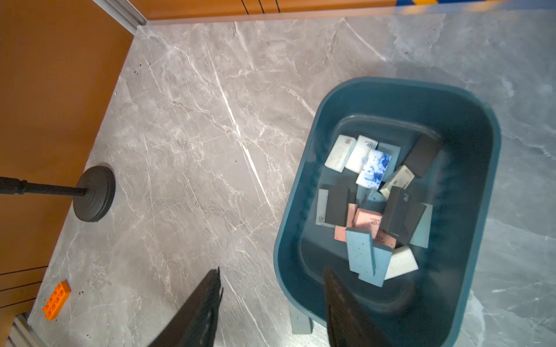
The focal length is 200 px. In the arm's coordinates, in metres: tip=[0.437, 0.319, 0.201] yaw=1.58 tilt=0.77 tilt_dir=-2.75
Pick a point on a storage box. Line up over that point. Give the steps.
Storage box: at (391, 86)
Where the gripper would land: (317, 243)
Error right in the picture ≈ 0.092 m
Error up in the picture ≈ 0.159 m
Picture right, in the arm's axes = (cos(yaw), sin(yaw)) = (cos(1.58), sin(1.58)) = (-0.009, 1.000)
Picture up, in the arm's axes = (-sin(yaw), cos(yaw)) = (-1.000, -0.009)
Move = error right × picture right + error up × picture up = 0.092 × (-0.009, 1.000) + 0.159 × (-1.000, -0.009) = (-0.160, 0.091) m
New position = tip + move = (0.437, 0.319) + (-0.160, 0.091) = (0.277, 0.410) m
Distance to move = √((-0.160)² + 0.091²) = 0.184 m
Lined up before the move (within 0.02 m)? 0.184 ≥ 0.02, so no
